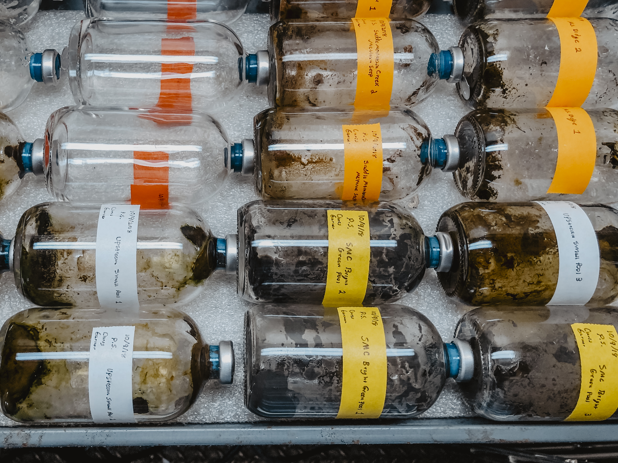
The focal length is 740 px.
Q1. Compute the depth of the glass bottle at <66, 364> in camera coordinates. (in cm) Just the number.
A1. 34.4

